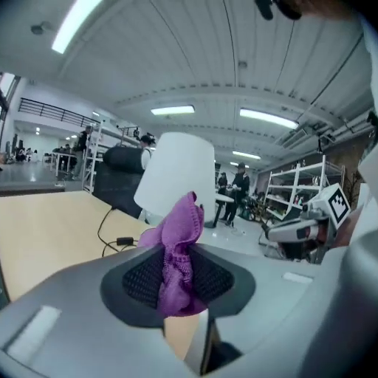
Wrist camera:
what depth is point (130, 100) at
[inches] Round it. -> 93 inches
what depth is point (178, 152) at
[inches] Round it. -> 8 inches
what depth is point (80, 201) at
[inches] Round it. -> 19 inches
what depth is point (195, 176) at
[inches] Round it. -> 8 inches
